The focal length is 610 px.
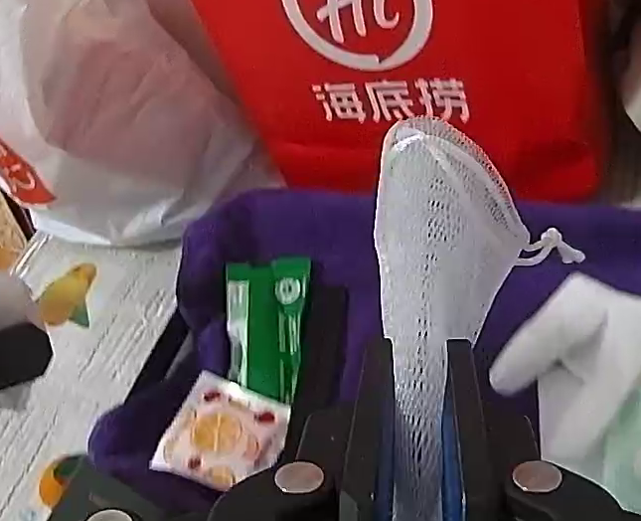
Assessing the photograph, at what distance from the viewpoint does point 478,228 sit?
125 mm

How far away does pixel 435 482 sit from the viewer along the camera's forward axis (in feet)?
0.37

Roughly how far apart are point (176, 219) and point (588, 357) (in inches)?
11.85

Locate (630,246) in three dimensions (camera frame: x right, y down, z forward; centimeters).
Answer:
(16.4, -0.5, 29.6)

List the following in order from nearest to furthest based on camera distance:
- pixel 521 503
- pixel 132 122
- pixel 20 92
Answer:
pixel 521 503 < pixel 20 92 < pixel 132 122

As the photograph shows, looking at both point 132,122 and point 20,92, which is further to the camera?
point 132,122

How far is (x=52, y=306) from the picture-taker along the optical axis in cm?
46.8

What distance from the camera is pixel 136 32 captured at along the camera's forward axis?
0.39m

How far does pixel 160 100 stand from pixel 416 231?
1.039ft

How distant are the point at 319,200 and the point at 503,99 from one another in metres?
0.14

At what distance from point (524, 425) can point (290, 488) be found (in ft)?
0.13

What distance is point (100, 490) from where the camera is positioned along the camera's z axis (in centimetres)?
26.6

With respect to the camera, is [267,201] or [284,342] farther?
[267,201]

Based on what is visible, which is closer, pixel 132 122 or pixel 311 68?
pixel 311 68

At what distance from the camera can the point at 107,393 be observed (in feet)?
1.28

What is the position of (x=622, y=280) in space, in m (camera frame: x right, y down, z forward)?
(0.161, 0.013, 0.300)

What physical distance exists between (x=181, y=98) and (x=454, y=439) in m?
0.36

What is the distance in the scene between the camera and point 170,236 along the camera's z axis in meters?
0.45

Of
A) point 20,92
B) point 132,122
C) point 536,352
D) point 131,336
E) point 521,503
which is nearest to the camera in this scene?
point 521,503

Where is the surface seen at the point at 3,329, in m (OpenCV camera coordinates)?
(-0.104, 0.024, 0.179)

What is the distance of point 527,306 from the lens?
0.32 m

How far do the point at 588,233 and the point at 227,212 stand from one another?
9.04 inches

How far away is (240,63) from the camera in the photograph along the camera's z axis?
14.44 inches
